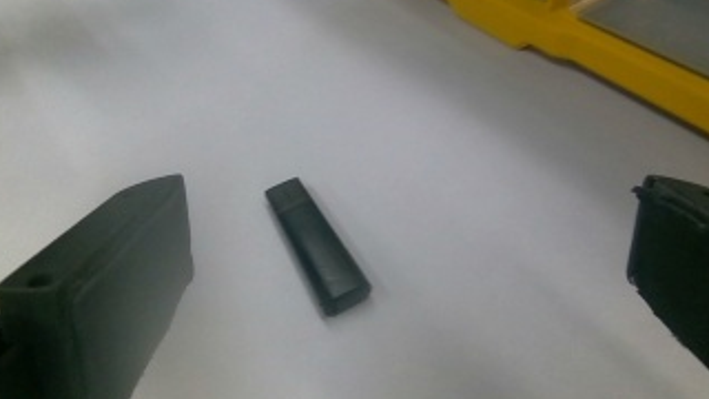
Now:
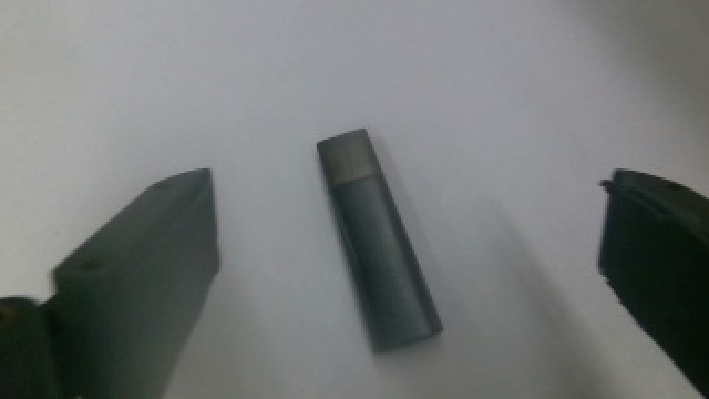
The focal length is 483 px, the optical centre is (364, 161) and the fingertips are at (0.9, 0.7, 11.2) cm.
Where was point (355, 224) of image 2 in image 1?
[297, 236]
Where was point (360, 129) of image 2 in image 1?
[294, 178]
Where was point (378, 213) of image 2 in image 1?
[313, 223]
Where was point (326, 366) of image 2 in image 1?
[290, 339]
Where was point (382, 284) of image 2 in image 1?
[322, 265]
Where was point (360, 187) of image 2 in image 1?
[297, 211]
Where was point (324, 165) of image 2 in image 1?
[271, 203]
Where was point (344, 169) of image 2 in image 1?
[285, 202]
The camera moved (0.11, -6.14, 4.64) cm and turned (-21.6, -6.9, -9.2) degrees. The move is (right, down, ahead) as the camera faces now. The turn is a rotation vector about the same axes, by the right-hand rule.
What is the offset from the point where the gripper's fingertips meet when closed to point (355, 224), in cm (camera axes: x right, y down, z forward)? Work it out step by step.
Match in image 1: (297, 236)
Lens distortion: small
Without the rotation = (297, 236) rotated by (21.6, 6.9, 9.2) degrees = (359, 45)
Parallax in y = 45 - 224 = -179 px
Pixels from centre = 45 - 161 = -116 px
Depth = (focal length · move down - pixels from centre · move ahead) / parallax = (483 · (-6.14) - (-116) · 4.64) / (-179) = (-2965.62 - (-538.24)) / (-179) = -2427.38 / (-179) = 13.6 cm
Right of the camera = (x - centre x) · depth / focal length = (355 - 364) · 13.6 / 483 = -0.3 cm
Down from the camera = (y - centre y) · depth / focal length = (224 - 161) · 13.6 / 483 = 1.8 cm
Offset = (right, down, depth) - fingertips = (-0.3, 1.8, 13.6) - (0.9, 0.7, 11.2) = (-1.2, 1.1, 2.4) cm
Would closing now pinch that exact spot? no
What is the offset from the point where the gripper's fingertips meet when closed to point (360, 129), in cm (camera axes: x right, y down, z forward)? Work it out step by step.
Match in image 1: (294, 178)
Lens distortion: small
Without the rotation = (294, 178) rotated by (21.6, 6.9, 9.2) degrees = (364, -17)
Parallax in y = -17 - 129 = -146 px
Pixels from centre = -17 - 161 = -178 px
Depth = (focal length · move down - pixels from centre · move ahead) / parallax = (483 · (-6.14) - (-178) · 4.64) / (-146) = (-2965.62 - (-825.92)) / (-146) = -2139.7 / (-146) = 14.7 cm
Right of the camera = (x - centre x) · depth / focal length = (360 - 364) · 14.7 / 483 = -0.1 cm
Down from the camera = (y - centre y) · depth / focal length = (129 - 161) · 14.7 / 483 = -1.0 cm
Offset = (right, down, depth) - fingertips = (-0.1, -1.0, 14.7) - (0.9, 0.7, 11.2) = (-1.0, -1.7, 3.5) cm
Would closing now pinch that exact spot? no
